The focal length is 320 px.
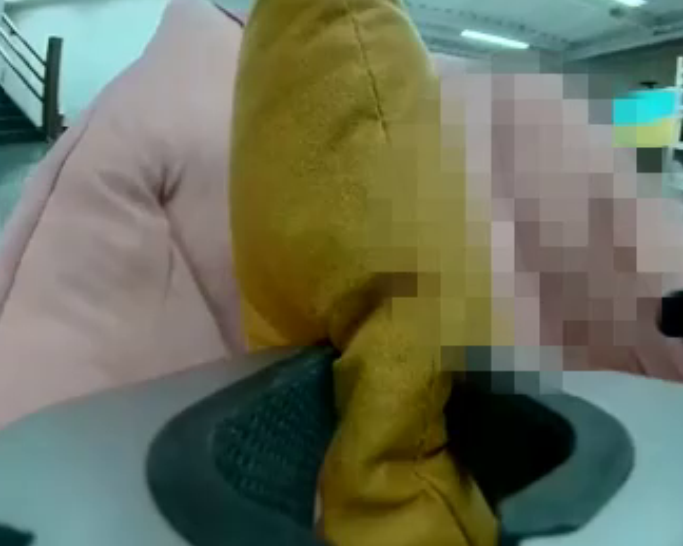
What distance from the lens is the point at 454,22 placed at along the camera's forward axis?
12.278 ft

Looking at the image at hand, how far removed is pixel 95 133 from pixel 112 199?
0.188ft

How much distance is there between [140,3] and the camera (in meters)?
3.183

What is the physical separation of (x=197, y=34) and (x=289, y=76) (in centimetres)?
27.5

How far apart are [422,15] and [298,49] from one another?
17.945 ft

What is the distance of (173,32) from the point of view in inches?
9.80

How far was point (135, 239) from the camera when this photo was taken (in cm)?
19.0

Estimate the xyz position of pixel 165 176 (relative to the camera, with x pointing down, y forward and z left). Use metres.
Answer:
(-0.065, 0.219, 0.133)

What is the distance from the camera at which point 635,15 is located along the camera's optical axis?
2160mm

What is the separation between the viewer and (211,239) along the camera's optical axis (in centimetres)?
24.0

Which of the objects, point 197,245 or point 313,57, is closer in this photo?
point 313,57

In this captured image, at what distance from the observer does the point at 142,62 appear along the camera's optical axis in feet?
0.757

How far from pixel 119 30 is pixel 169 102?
5.467 m

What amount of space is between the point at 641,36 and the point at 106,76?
7.885 meters

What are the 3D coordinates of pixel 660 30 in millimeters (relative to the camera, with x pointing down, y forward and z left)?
(-2917, 2108, -4254)

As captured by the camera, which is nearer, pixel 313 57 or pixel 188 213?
pixel 313 57

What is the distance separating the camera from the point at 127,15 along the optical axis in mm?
3245

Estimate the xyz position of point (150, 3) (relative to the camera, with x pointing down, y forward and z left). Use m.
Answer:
(-3.567, 3.201, 2.942)

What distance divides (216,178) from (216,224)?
0.038 metres

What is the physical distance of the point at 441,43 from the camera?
13.341 feet
